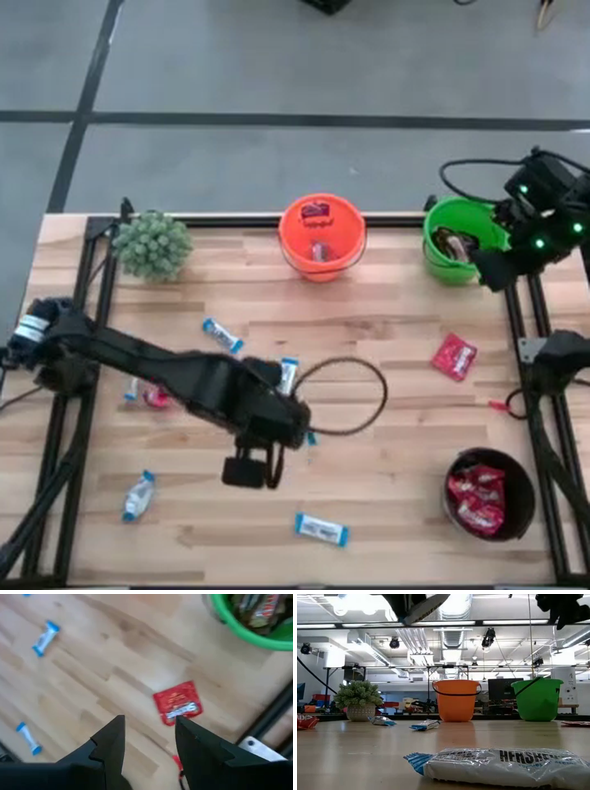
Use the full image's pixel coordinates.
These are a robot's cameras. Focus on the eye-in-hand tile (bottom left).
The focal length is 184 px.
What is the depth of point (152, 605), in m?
0.35
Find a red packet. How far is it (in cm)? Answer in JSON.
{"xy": [177, 702], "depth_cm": 35.5}
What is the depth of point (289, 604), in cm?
25.5
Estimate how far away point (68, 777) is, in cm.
3.4
